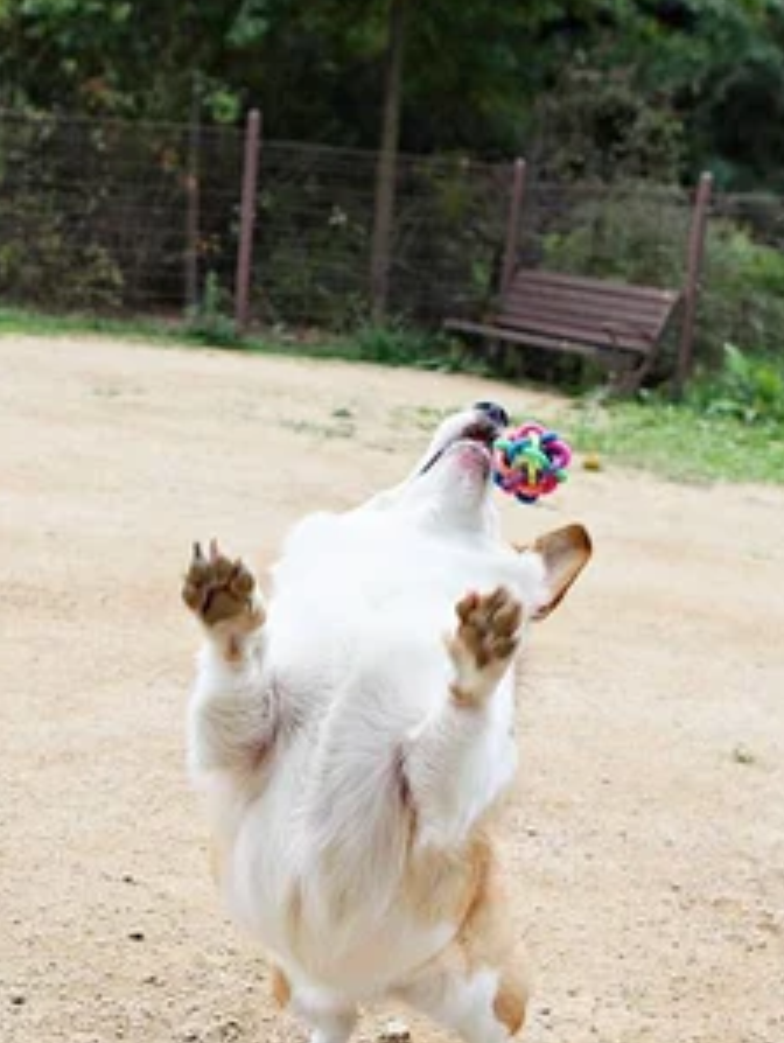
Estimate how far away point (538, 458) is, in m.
2.254
